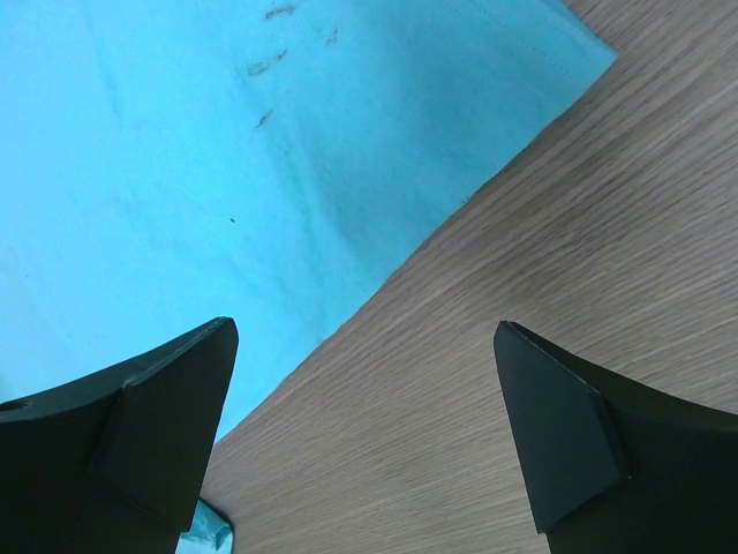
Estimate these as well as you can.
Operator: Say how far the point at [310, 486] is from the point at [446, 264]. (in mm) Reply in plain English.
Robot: Between the point at [310, 486] and the point at [446, 264], the distance is 185 millimeters.
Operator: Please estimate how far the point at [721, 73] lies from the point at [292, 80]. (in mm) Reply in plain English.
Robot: The 3D distance between the point at [721, 73] and the point at [292, 80] comes to 158 millimeters.
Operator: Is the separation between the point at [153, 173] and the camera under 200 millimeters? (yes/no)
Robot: no
